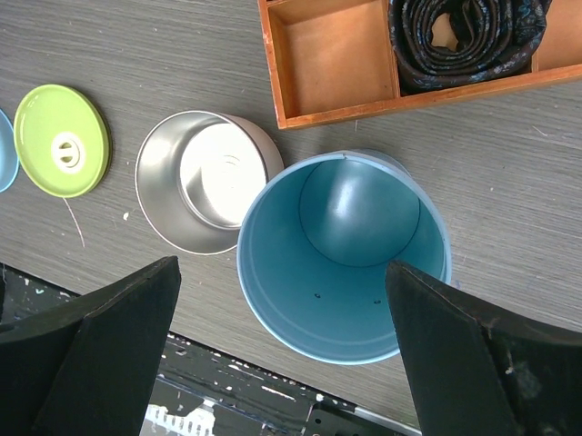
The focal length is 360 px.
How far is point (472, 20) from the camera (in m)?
0.237
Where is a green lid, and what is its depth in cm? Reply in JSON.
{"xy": [61, 140], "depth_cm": 36.9}
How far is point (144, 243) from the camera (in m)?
0.384
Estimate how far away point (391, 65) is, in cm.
24.9
